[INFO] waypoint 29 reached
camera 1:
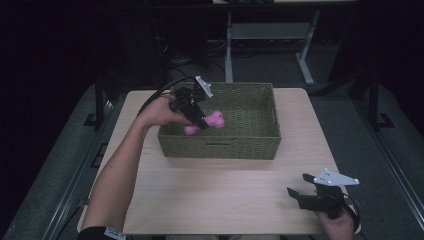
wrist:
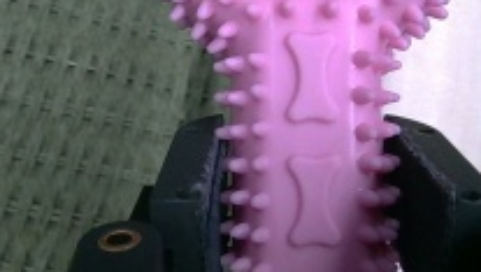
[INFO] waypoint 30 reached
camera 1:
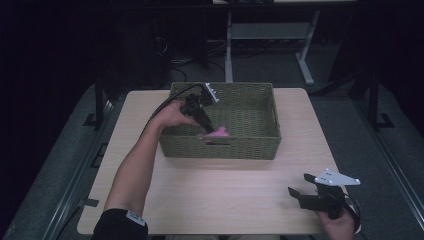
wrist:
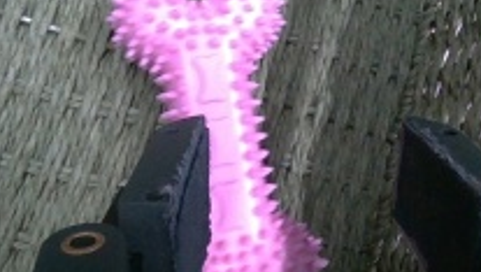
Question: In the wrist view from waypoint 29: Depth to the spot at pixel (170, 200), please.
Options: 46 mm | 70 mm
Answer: 70 mm

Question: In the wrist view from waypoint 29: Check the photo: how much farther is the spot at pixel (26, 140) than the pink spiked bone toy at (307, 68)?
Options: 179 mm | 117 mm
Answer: 179 mm

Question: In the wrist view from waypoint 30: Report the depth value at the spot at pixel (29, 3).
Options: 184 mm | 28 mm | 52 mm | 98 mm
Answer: 184 mm

